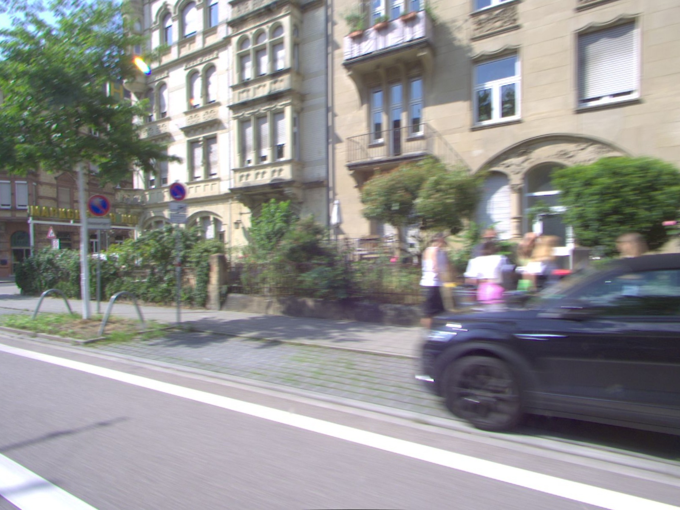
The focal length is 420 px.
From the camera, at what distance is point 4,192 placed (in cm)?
3491

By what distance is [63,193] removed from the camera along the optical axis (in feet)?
126

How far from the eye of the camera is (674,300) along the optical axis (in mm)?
4193

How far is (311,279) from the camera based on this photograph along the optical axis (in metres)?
10.6

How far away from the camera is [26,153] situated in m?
8.12

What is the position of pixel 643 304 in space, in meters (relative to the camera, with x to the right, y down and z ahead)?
(3.22, 0.50, 4.32)

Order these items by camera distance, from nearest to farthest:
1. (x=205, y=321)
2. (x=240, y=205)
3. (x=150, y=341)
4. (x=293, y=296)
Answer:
(x=150, y=341) → (x=205, y=321) → (x=293, y=296) → (x=240, y=205)

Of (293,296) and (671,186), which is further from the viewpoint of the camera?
(293,296)

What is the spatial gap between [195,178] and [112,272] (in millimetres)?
8256

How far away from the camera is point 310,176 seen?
692 inches

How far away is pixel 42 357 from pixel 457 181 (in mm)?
8203

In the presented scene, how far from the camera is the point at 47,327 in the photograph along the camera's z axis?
29.6ft

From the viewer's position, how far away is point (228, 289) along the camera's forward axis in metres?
12.2

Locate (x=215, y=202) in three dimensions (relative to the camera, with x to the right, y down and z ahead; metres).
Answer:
(-6.17, -2.47, 20.98)

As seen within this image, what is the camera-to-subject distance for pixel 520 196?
13220 millimetres

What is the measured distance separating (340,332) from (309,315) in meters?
1.99

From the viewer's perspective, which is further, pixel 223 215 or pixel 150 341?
pixel 223 215

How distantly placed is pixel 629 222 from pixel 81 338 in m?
11.0

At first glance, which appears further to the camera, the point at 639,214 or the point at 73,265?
the point at 73,265

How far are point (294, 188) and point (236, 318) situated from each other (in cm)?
793

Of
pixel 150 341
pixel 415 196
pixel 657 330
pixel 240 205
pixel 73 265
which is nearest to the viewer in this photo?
pixel 657 330

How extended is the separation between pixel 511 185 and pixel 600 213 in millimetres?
5004

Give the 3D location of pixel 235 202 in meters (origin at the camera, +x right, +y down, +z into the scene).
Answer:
(-4.97, -2.41, 20.03)
